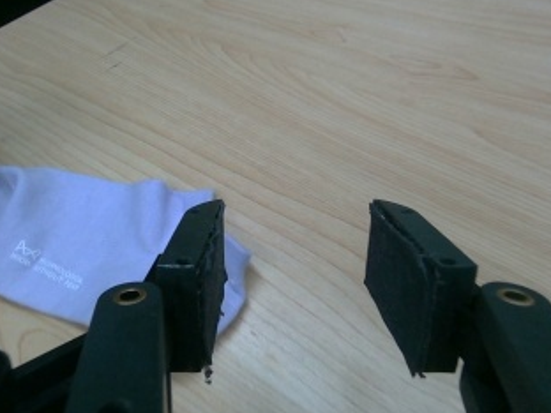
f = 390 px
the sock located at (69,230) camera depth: 208 mm.
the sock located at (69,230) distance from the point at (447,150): 217 mm.
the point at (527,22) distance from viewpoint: 291 mm.
